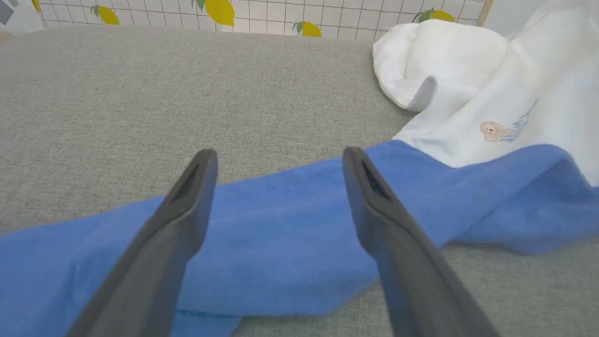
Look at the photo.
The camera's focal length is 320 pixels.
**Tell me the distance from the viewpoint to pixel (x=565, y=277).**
about 18 cm

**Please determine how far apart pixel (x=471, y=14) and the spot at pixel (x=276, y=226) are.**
about 88 cm

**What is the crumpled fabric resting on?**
A flat, textured surface

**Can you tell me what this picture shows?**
Two dark gripper fingers reach over blue and white fabric lying on a grey surface, with a lemon-patterned grid backdrop behind it.

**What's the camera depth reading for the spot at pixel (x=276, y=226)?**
about 17 cm

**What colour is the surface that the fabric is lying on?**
Grey

